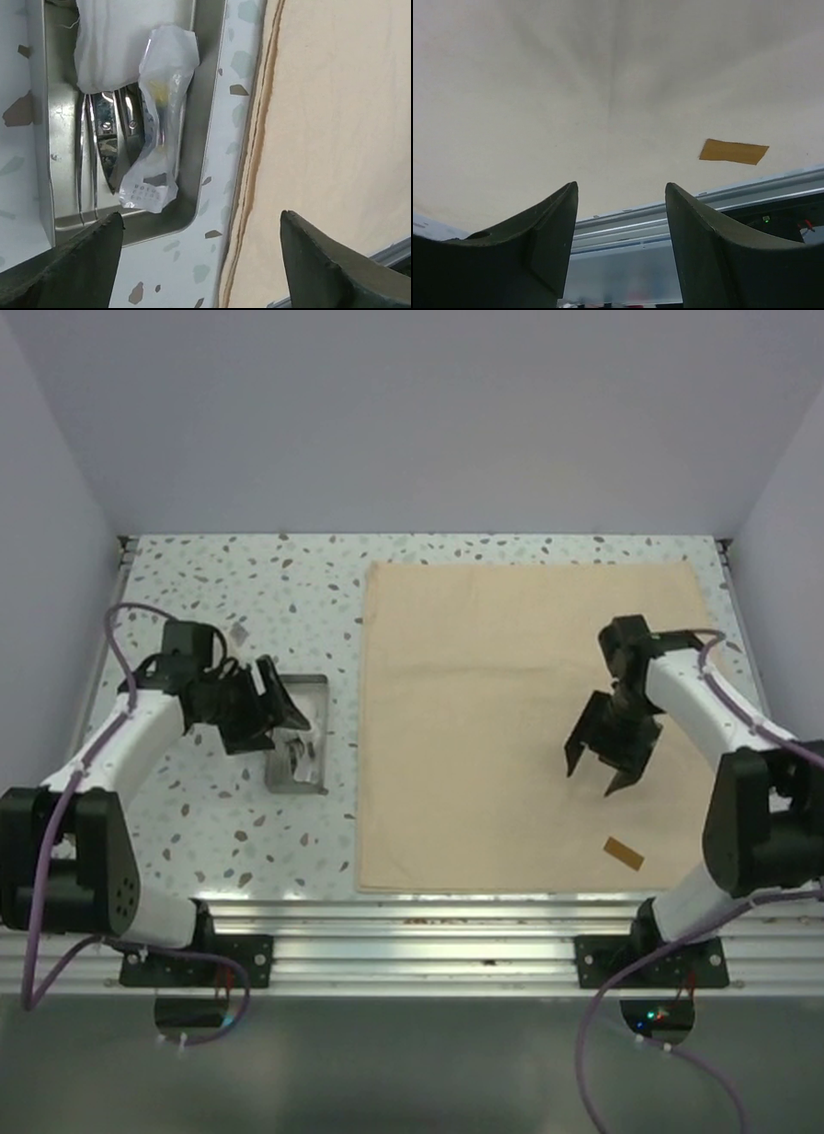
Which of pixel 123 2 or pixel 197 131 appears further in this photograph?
pixel 197 131

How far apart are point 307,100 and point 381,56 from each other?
0.097 meters

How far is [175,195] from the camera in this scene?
237 mm

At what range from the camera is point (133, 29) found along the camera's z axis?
0.539 ft

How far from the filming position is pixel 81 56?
15.7 centimetres

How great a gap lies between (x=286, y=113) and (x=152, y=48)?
135 mm

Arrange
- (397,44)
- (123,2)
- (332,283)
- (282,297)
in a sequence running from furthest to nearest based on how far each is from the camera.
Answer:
1. (282,297)
2. (397,44)
3. (123,2)
4. (332,283)

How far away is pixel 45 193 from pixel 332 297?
0.497 feet

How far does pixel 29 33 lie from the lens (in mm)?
163

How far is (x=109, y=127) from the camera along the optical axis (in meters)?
0.203

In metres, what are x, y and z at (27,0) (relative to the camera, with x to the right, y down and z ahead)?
(-0.078, -0.067, 0.159)

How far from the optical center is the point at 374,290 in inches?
2.65

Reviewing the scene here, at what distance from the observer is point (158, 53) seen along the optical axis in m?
0.179

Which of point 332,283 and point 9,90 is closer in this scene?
point 332,283

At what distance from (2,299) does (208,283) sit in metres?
0.264

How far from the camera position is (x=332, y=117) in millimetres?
311

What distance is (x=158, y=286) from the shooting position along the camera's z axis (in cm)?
28.1

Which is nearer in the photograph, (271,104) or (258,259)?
(271,104)

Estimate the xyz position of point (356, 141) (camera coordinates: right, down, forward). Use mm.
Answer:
(150, -13, 349)

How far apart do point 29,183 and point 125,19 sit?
0.329 feet

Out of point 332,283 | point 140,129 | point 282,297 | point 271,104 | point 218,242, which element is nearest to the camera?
point 332,283

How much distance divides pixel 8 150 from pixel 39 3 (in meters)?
0.076

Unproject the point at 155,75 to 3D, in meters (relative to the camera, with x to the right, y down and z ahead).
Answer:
(-0.025, -0.040, 0.184)
